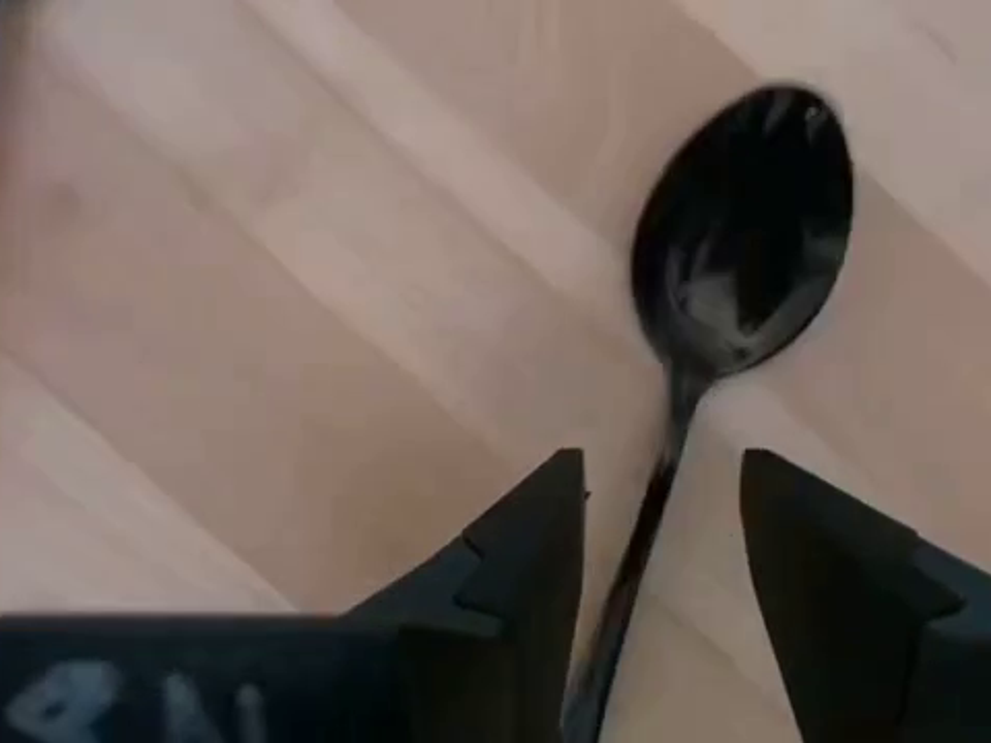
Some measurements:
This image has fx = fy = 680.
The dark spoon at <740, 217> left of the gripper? no
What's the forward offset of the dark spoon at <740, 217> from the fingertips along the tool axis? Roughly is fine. The dark spoon at <740, 217> is 3 centimeters ahead.
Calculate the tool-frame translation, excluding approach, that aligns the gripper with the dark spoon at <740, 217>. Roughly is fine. Shift 2 centimeters right and 4 centimeters up.
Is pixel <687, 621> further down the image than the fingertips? Yes.
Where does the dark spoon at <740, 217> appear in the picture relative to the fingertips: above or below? The dark spoon at <740, 217> appears above the fingertips in the picture.
